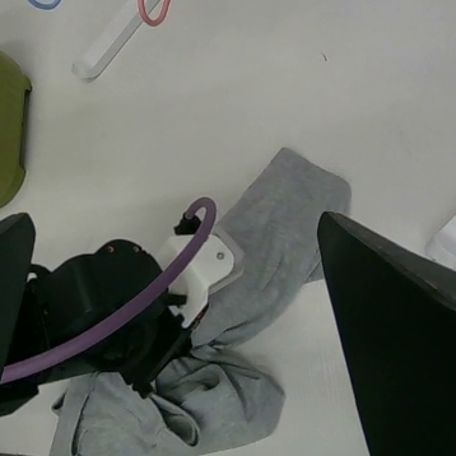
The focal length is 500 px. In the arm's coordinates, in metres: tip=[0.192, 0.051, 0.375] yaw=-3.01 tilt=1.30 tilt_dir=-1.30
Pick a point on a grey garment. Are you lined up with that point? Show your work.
Grey garment: pixel (212, 403)
Going straight down, the gripper lands at: (355, 318)
Error right in the picture ≈ -0.130 m
Error up in the picture ≈ -0.071 m
Picture right, in the arm's axes = (cos(yaw), sin(yaw)) = (cos(-3.01), sin(-3.01)) = (-0.991, -0.131)
Picture up, in the arm's axes = (-sin(yaw), cos(yaw)) = (0.131, -0.991)
Move = error right × picture right + error up × picture up = -0.130 × (-0.991, -0.131) + (-0.071) × (0.131, -0.991) = (0.120, 0.087) m
Goal = tip + move = (0.192, 0.051) + (0.120, 0.087) = (0.312, 0.138) m
Length of the move = √(0.120² + 0.087²) = 0.148 m
Lined up (within 0.02 m)? 0.148 ≥ 0.02, so no
